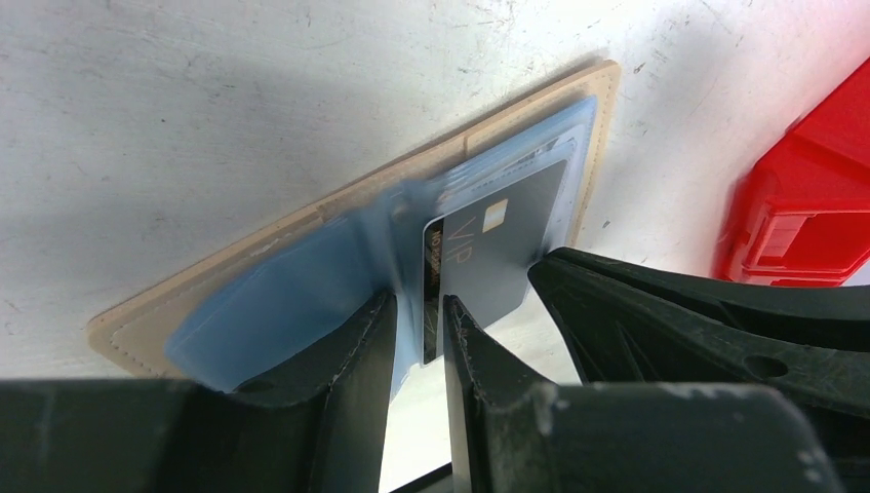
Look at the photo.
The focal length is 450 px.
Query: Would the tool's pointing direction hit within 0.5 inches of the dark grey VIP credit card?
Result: No.
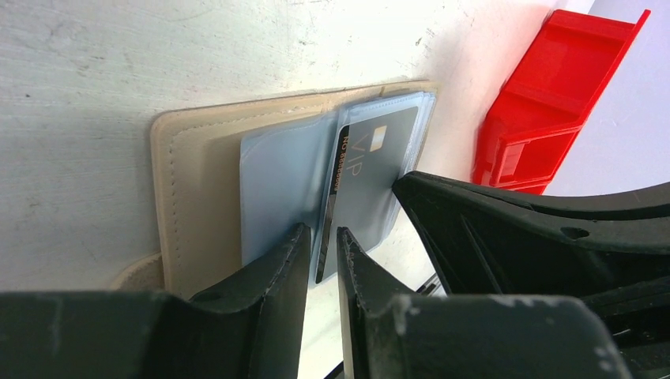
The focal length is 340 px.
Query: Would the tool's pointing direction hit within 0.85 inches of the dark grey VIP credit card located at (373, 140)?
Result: No.
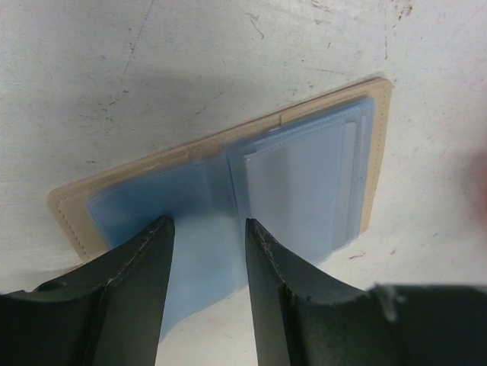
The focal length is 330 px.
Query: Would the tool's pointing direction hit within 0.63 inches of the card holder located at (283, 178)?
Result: No.
